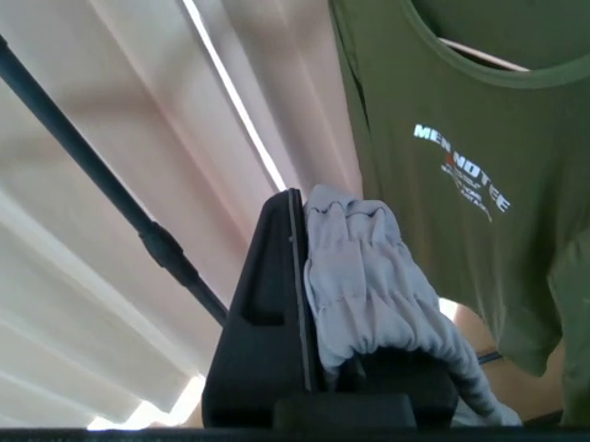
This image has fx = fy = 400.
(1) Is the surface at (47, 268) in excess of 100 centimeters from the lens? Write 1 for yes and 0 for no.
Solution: 0
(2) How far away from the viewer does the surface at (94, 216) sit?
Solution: Around 63 centimeters.
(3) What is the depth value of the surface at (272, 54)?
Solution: 52 centimeters or so.
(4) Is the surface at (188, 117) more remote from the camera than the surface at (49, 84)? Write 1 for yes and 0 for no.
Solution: 1
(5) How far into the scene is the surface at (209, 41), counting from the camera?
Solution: About 48 centimeters.
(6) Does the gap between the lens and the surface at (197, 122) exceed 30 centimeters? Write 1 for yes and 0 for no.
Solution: 1
